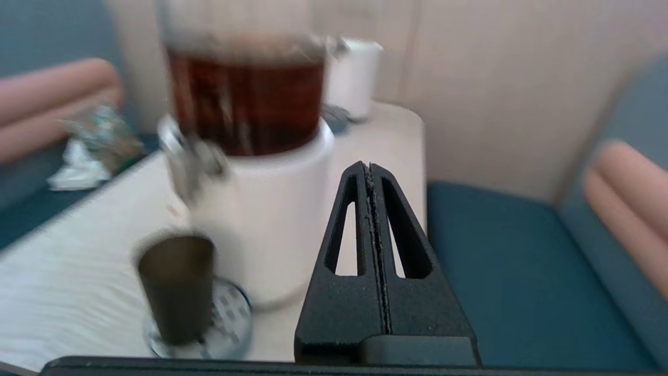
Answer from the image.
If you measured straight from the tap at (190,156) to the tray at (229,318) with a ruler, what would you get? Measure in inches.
About 8.5 inches.
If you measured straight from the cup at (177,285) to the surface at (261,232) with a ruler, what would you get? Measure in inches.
About 4.4 inches.
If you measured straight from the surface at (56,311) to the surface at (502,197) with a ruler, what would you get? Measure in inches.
About 54.6 inches.
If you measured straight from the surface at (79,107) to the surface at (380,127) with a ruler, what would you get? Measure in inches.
About 43.6 inches.
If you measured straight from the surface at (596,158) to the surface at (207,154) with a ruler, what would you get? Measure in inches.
About 50.7 inches.
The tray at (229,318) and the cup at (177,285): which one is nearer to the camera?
The cup.
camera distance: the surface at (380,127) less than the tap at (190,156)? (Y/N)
N.
